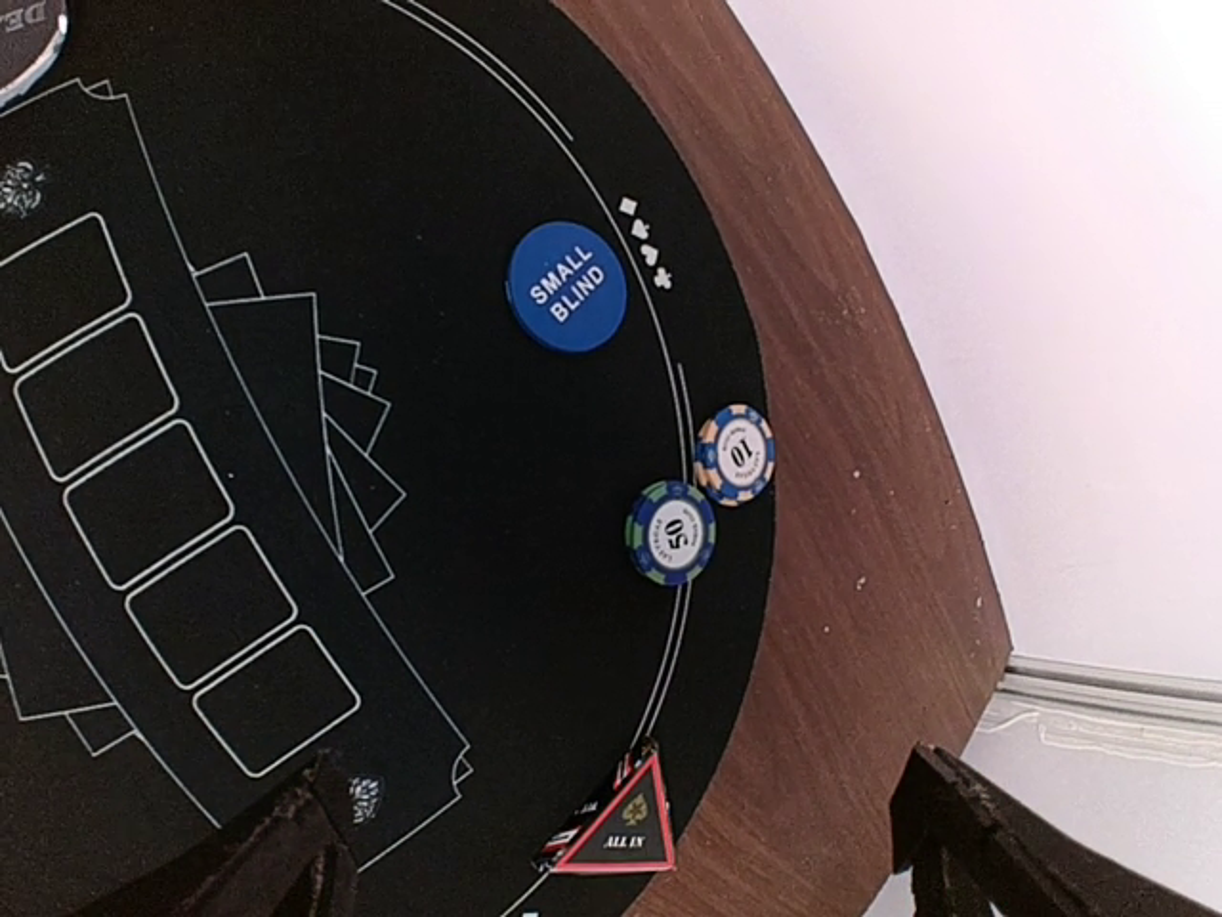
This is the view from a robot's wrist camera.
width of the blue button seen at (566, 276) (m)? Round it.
It measures about 0.05 m.
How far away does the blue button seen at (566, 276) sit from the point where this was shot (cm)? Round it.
About 23 cm from the camera.
